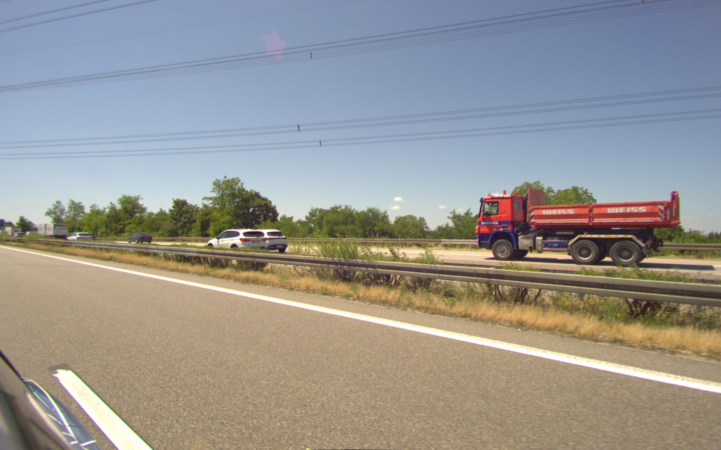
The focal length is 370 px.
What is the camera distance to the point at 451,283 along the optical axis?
7.92m

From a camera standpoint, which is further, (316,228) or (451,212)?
(316,228)

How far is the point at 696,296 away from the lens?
5236mm

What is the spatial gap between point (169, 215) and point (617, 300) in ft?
239

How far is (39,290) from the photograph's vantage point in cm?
915

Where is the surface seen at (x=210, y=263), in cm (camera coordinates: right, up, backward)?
(-581, -155, -1509)

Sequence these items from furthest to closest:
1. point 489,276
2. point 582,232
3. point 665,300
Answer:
1. point 582,232
2. point 489,276
3. point 665,300

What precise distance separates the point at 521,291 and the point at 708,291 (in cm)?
258

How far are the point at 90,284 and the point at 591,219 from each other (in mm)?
18303

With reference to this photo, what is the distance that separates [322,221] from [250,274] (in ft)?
101

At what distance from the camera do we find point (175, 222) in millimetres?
66129

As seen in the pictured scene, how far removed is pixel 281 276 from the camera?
1158 cm

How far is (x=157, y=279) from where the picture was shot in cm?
1157

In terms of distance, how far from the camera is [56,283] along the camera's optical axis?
10.6 metres

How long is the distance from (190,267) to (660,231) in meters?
18.7

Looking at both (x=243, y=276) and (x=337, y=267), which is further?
(x=243, y=276)

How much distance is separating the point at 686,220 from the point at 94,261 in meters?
25.6

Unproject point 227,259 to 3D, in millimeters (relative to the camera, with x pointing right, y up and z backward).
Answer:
(-4612, -1244, -13515)

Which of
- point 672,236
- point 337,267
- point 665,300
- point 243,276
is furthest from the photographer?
point 672,236

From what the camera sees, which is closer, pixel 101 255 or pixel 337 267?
pixel 337 267

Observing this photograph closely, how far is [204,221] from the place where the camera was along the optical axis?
60236 millimetres

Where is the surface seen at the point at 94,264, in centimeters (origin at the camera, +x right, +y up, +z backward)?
(-1193, -181, -1714)

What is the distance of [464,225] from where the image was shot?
3389 centimetres
